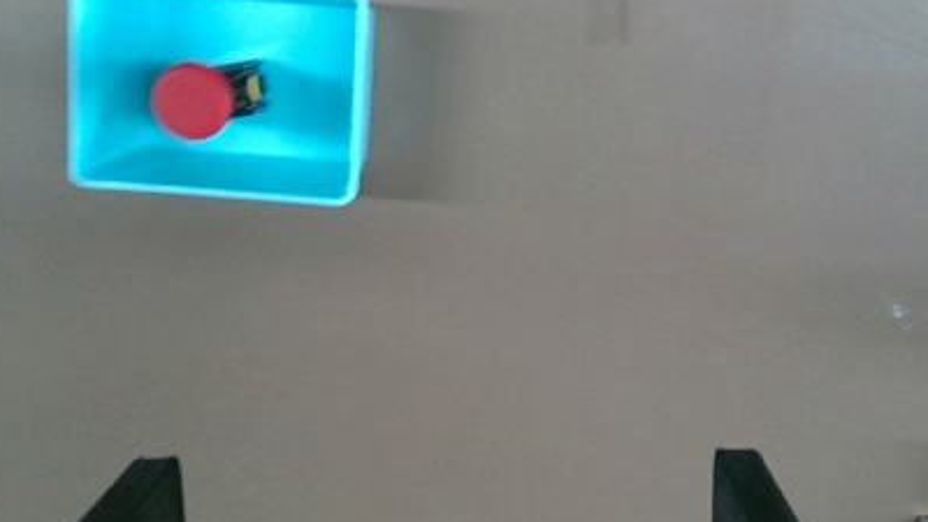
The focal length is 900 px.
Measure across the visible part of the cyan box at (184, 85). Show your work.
Real span ≈ 14.9 cm
Endpoints: (68, 77), (371, 99)
Apparent span = √((371 - 68)² + (99 - 77)²) = 304 px
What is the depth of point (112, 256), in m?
0.530
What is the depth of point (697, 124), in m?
0.517
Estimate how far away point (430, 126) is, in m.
0.518
